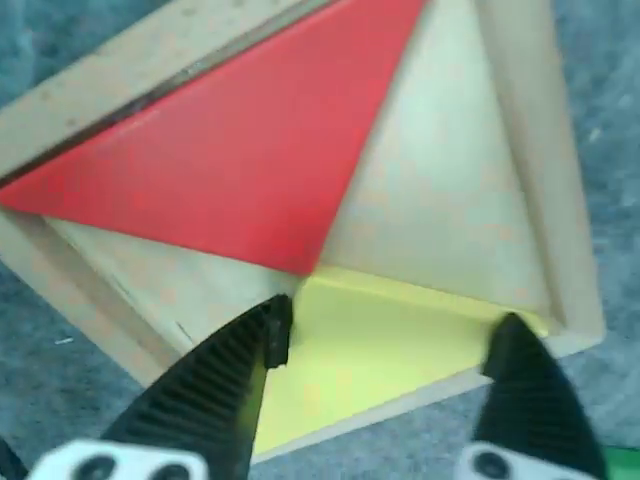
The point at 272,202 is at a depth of 108 millimeters.
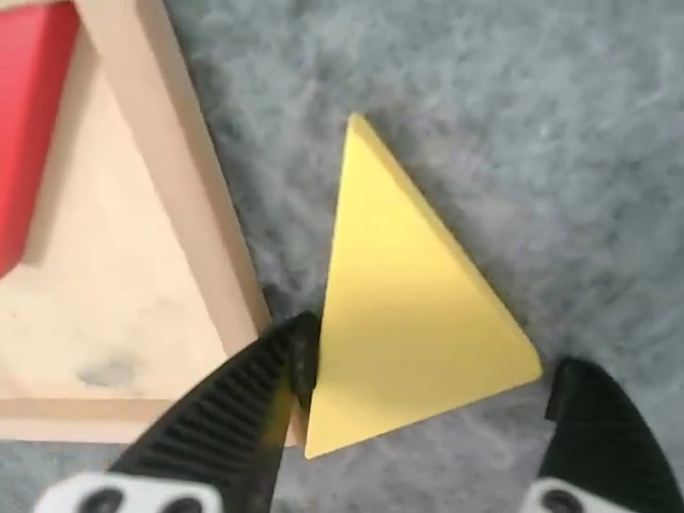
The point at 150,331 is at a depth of 131 millimeters.
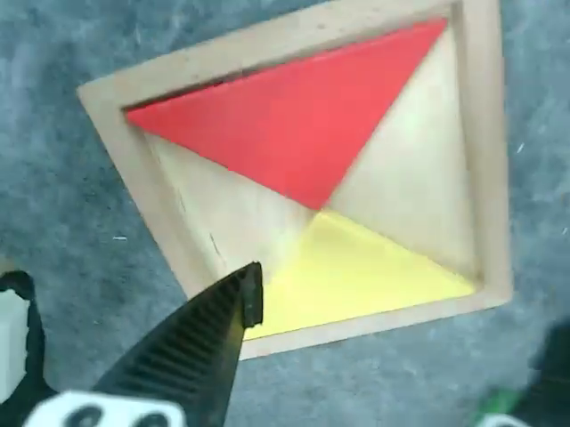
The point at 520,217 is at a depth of 157 millimeters.
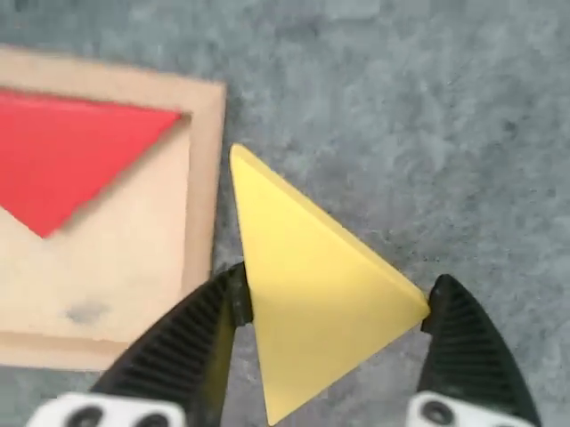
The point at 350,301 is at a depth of 114 millimeters.
